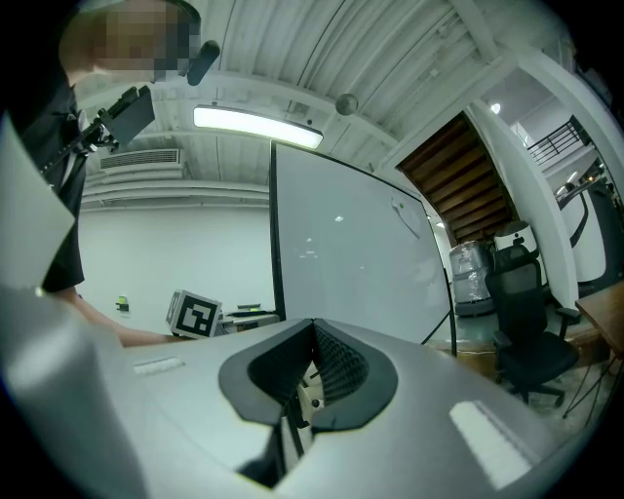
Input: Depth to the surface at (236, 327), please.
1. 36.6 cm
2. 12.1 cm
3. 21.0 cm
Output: 3
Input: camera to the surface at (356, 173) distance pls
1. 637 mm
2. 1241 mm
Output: 1
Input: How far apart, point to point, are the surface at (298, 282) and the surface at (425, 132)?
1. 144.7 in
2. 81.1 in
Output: 2
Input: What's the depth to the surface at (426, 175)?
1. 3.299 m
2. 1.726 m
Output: 2
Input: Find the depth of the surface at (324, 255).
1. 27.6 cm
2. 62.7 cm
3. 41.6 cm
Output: 3
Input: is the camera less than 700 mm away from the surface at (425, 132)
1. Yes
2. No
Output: 2
